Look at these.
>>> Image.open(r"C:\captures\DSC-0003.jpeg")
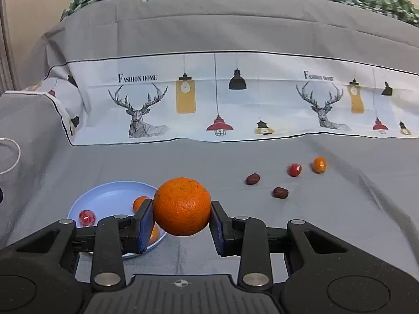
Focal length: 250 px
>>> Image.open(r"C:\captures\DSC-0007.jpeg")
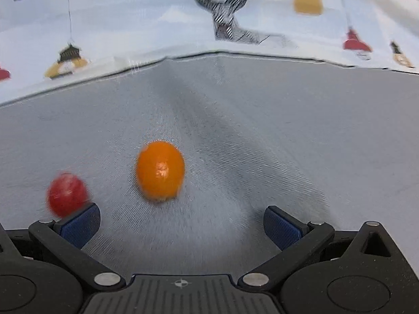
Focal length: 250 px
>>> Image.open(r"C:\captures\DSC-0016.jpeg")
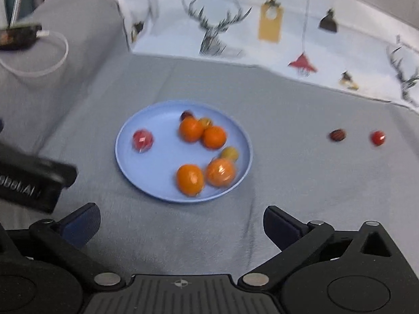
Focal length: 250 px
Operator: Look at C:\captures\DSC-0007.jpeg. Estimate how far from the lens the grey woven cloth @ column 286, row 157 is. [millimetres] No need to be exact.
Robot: That's 179 mm.
